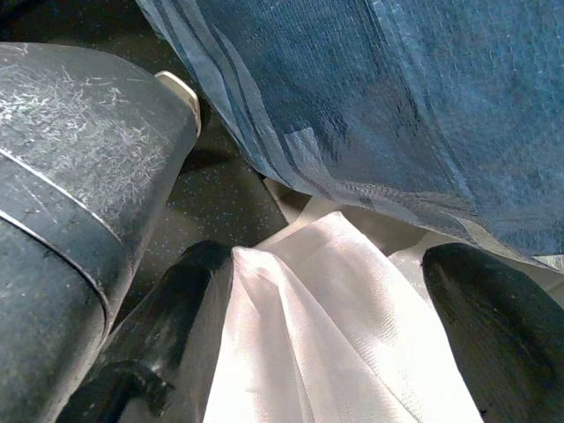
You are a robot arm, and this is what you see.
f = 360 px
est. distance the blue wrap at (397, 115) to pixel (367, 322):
13 cm
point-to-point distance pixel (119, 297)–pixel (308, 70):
11 cm
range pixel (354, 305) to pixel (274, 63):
15 cm
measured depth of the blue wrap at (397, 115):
12 cm
